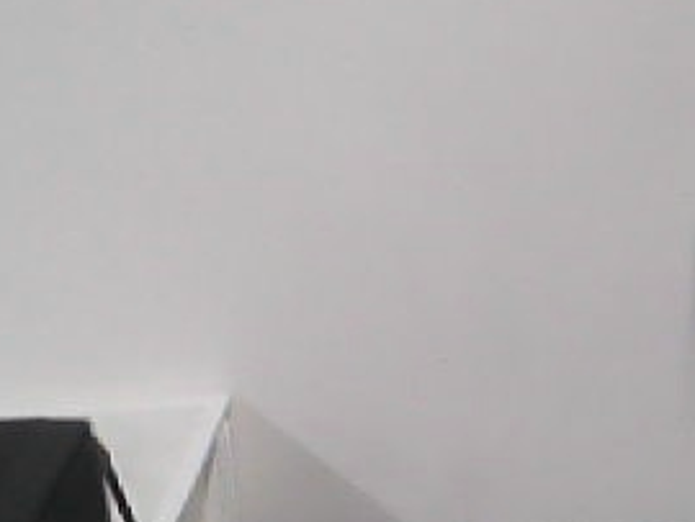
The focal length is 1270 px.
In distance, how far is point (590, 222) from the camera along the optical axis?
0.762 meters

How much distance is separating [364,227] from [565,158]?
128mm

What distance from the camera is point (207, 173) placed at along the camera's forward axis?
0.768 m

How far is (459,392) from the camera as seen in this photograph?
801 millimetres

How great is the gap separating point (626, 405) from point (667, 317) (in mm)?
63

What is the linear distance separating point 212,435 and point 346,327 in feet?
0.331

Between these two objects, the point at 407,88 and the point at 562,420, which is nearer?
the point at 407,88

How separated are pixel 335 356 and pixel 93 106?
0.207m

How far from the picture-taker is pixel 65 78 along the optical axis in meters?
0.756

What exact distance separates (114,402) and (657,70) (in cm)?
38.7

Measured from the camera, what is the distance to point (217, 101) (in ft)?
2.474

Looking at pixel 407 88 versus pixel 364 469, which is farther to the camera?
pixel 364 469

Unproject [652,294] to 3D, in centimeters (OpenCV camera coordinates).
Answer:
(18.7, 2.2, 77.3)

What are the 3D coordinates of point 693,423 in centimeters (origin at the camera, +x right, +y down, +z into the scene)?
(21.8, 10.3, 79.6)

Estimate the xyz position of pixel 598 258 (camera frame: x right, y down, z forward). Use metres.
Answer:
(0.152, -0.001, 0.768)

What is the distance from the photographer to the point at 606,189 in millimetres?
755

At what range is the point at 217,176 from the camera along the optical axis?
0.768m

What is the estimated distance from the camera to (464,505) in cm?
82.4

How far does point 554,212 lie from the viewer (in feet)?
2.499

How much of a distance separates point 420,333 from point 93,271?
0.650 ft
